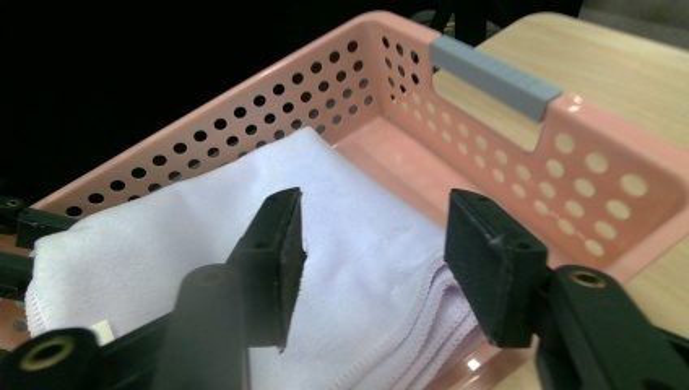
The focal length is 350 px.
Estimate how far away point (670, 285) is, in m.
0.170
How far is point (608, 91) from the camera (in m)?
0.252
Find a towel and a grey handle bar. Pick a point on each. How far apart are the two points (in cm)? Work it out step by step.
Towel: at (163, 236), depth ≈ 18.9 cm
Grey handle bar: at (491, 77), depth ≈ 17.5 cm
Offset across the image ≈ 18.8 cm
Depth offset = 18.9 - 17.5 = 1.4 cm
Total distance = √(offset across the image² + depth offset²) = √(18.8² + 1.4²) = 18.9 cm
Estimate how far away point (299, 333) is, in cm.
17.1
